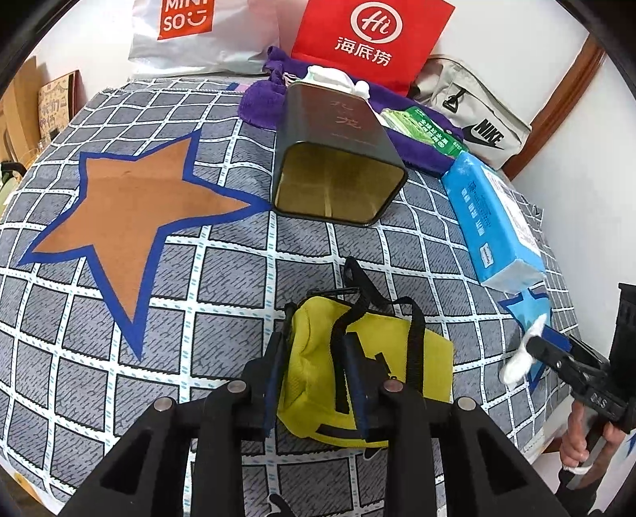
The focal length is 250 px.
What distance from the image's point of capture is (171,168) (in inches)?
6.37

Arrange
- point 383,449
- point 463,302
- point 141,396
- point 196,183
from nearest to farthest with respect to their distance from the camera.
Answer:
point 141,396, point 383,449, point 196,183, point 463,302

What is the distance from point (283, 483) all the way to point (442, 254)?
0.21 meters

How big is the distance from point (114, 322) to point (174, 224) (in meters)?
0.07

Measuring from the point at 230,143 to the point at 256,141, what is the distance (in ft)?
0.08

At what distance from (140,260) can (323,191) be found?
12.3 centimetres

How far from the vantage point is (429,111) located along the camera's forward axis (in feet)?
1.26

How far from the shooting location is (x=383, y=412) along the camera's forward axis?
0.07 metres

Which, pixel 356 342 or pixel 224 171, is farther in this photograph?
pixel 224 171

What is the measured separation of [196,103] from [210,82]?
78 mm

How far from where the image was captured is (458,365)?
0.495 ft

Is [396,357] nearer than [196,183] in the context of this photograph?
Yes

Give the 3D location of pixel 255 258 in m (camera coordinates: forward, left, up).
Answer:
(0.145, 0.037, 0.000)

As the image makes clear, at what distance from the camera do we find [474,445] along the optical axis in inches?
1.72

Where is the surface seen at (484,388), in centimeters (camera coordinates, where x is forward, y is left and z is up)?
(14.9, -13.9, -10.4)

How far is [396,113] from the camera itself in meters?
0.30

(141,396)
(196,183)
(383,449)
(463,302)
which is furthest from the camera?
(463,302)

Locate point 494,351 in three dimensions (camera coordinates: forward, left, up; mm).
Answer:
(170, -161, -81)

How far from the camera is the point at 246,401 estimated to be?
6.8cm

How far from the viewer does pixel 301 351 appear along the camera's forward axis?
0.330 feet

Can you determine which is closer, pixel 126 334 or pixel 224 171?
pixel 126 334

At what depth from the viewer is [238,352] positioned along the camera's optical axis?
11.3 cm

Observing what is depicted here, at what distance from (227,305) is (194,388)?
0.156 ft
